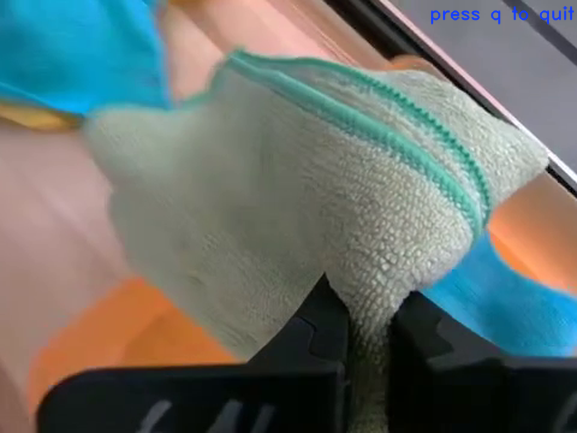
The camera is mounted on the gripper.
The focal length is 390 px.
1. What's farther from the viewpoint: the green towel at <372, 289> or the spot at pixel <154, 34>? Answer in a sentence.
Of the green towel at <372, 289> and the spot at pixel <154, 34>, the one farther from the camera is the spot at pixel <154, 34>.
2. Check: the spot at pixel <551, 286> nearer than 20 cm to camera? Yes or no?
no
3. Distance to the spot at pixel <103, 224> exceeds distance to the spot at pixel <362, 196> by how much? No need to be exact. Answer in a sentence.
The depth gap between the spot at pixel <362, 196> and the farther spot at pixel <103, 224> is 17 cm.
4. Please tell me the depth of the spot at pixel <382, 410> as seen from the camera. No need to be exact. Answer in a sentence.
The spot at pixel <382, 410> appears at a camera distance of 8 cm.
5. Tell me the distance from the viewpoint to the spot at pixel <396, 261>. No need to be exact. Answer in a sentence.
The distance between the lens and the spot at pixel <396, 261> is 8 cm.
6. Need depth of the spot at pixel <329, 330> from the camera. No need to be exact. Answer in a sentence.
The depth of the spot at pixel <329, 330> is 7 cm.
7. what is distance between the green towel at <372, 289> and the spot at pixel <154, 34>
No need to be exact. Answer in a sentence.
The distance from the green towel at <372, 289> to the spot at pixel <154, 34> is 27 cm.
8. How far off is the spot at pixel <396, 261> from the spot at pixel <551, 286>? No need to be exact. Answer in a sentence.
A straight line from the spot at pixel <551, 286> to the spot at pixel <396, 261> would be 24 cm long.
